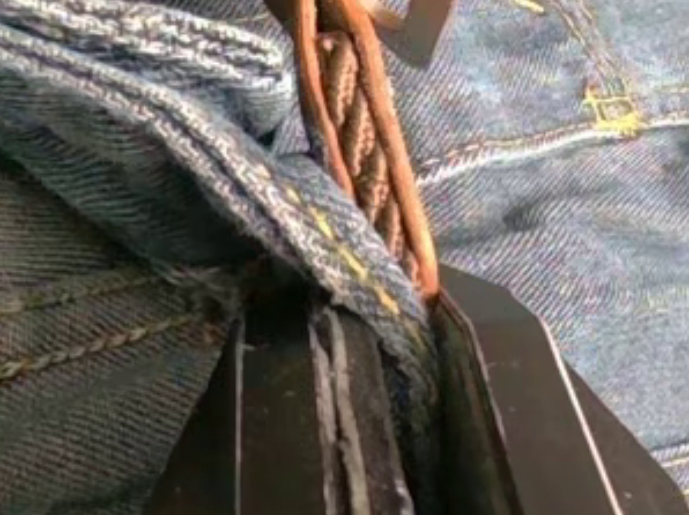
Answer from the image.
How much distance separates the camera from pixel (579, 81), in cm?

18.5

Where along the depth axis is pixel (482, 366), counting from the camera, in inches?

2.8

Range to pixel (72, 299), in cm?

10.7

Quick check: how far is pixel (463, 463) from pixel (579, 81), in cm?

13.1

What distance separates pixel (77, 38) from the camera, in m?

0.070

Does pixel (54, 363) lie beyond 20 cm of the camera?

No.

